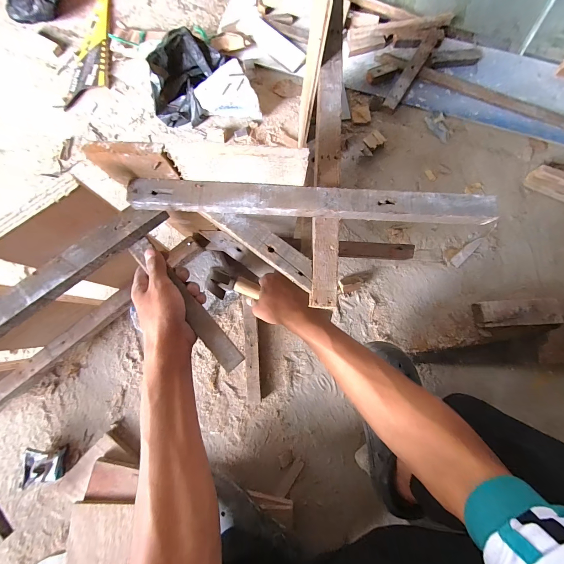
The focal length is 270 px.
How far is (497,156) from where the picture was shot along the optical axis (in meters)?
0.650

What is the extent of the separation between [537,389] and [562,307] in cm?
18.0

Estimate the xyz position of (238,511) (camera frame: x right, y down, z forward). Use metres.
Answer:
(-0.073, 0.389, 0.457)

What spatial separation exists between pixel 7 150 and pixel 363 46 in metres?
0.924

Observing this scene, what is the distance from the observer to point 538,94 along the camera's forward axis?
0.672m

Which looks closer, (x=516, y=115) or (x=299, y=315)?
(x=299, y=315)

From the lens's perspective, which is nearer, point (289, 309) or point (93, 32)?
point (289, 309)

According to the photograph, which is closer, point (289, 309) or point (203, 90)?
point (289, 309)

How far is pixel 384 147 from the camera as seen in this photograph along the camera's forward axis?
25.48 inches

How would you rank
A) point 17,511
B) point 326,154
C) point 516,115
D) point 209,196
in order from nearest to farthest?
point 209,196 → point 326,154 → point 17,511 → point 516,115

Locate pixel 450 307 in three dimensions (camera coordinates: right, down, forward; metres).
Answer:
(0.376, 0.057, 0.599)

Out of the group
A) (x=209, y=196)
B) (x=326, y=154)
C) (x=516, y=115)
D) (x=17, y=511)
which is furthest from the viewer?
(x=516, y=115)

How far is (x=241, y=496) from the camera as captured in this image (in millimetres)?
477

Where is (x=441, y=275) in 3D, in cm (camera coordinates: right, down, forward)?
(36.0, -1.5, 60.7)

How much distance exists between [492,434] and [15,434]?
0.842 m

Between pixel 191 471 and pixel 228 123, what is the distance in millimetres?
719

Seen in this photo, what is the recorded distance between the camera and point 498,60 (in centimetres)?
68.0

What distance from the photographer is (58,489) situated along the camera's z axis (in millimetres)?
519

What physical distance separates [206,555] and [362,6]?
106.8cm

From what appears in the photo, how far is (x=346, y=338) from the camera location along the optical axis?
346mm

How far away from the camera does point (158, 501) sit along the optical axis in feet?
0.833

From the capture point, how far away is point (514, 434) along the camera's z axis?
1.030 feet

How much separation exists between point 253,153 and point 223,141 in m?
0.452
